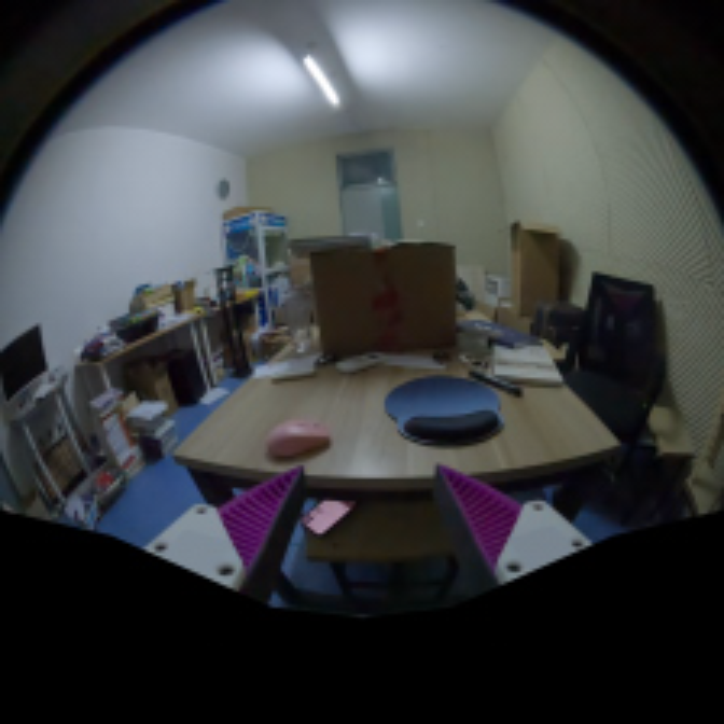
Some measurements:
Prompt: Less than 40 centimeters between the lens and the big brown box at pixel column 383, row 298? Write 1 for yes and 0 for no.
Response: 0

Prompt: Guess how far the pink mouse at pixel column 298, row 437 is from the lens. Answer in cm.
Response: 43 centimeters

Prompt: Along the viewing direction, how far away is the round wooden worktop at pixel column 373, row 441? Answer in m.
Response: 0.45 meters

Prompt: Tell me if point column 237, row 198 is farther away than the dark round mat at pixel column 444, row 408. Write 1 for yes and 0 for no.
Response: 1

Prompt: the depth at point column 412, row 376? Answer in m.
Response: 0.67 meters

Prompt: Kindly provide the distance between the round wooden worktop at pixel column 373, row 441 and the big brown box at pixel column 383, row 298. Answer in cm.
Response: 46 centimeters

